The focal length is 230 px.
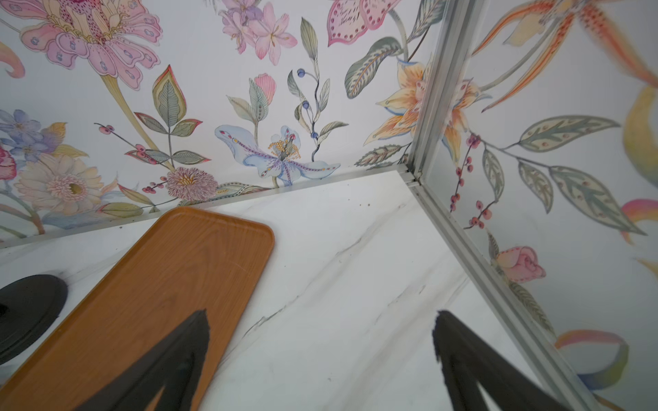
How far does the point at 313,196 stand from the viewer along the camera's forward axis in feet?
1.465

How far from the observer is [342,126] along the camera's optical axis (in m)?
0.430

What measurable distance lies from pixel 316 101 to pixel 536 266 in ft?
1.290

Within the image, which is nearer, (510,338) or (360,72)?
(510,338)

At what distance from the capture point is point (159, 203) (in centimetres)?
44.2

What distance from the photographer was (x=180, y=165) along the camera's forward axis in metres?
0.401

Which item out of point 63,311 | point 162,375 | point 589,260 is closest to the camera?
point 162,375

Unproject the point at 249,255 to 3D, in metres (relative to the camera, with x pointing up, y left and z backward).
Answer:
(-0.073, 0.127, -0.363)

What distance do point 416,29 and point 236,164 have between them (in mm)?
369

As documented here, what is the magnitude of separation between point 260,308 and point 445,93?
440 millimetres

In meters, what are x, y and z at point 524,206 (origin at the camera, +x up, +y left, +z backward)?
(0.000, -0.267, -0.324)

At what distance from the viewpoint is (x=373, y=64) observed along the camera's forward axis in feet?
1.217

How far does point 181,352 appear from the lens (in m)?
0.078

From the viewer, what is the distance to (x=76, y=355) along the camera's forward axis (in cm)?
27.8

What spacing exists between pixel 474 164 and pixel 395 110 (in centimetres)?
16.2

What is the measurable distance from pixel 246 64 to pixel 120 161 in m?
0.263

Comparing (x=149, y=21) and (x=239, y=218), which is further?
(x=239, y=218)

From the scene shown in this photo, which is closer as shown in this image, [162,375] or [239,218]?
[162,375]

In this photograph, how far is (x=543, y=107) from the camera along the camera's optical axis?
0.276m

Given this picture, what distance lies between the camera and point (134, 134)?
34.8 centimetres

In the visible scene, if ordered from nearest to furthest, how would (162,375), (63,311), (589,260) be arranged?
1. (162,375)
2. (589,260)
3. (63,311)

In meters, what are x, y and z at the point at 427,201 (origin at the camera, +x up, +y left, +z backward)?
(0.009, -0.194, -0.464)

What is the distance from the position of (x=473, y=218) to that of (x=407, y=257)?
153 mm
